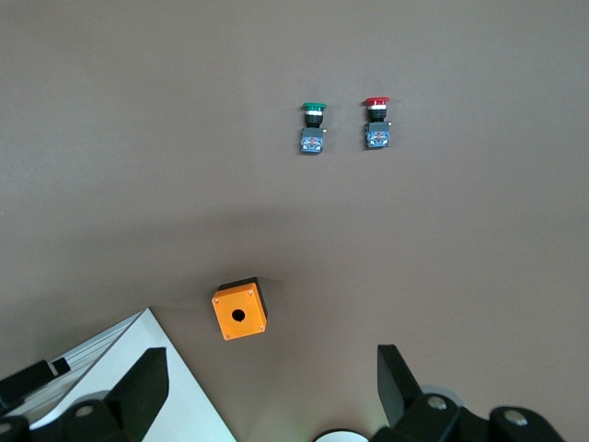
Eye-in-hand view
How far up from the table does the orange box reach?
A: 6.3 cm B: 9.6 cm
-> A
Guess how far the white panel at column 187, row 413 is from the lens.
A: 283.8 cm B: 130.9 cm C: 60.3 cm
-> C
